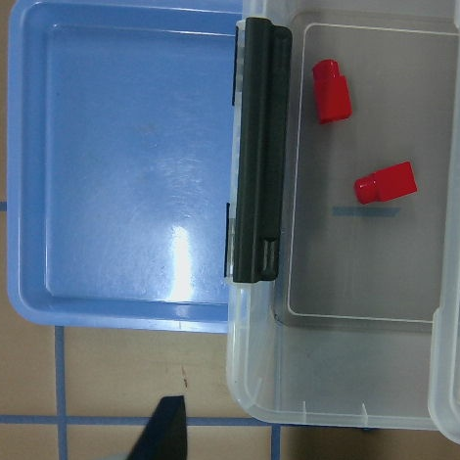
What gripper opening do I need for the red block at [391, 183] (cm)? Leave out the unit.
=> 3.2
Distance of the red block at [391, 183] from the lens (cm)? Leave out the unit.
=> 44.9
What would the red block at [391, 183] measure tip to tip (cm)? Leave out the unit.
=> 5.9
